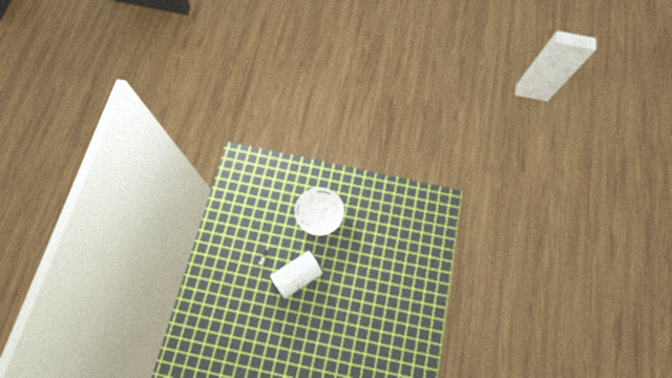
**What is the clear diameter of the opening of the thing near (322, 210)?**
122 mm

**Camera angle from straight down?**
18 degrees

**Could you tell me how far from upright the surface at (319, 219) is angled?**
90 degrees

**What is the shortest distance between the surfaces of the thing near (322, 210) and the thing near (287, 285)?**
44 mm

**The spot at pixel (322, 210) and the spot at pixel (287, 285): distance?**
229 mm

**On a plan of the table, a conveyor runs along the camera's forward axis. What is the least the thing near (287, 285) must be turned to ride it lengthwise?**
53 degrees

